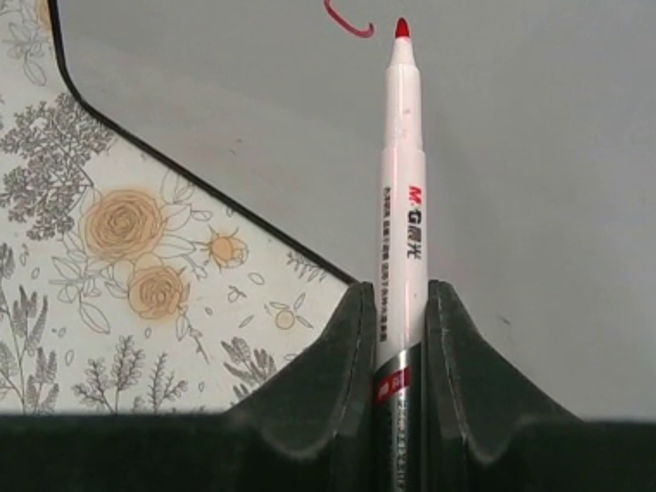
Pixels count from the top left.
### Between point [302, 37] and point [287, 195], which is nearer the lens?
(a) point [287, 195] (b) point [302, 37]
b

### Can you measure point [164, 71] to point [302, 37]?
(a) 8.7 centimetres (b) 16.7 centimetres
a

### Guess how far point [216, 126] is from the lens.
(a) 33.1 centimetres (b) 53.4 centimetres
a

### is point [164, 71] nearer to camera compared to point [394, 97]
(a) No (b) Yes
a

### Distance of point [50, 264] from the lens?
(a) 35.2 centimetres (b) 54.1 centimetres (c) 22.9 centimetres
a

### Depth reading at point [19, 104]?
(a) 38.7 centimetres (b) 80.9 centimetres
a

### How distant is point [50, 264] from point [216, 126]?
(a) 7.2 centimetres (b) 10.8 centimetres
b

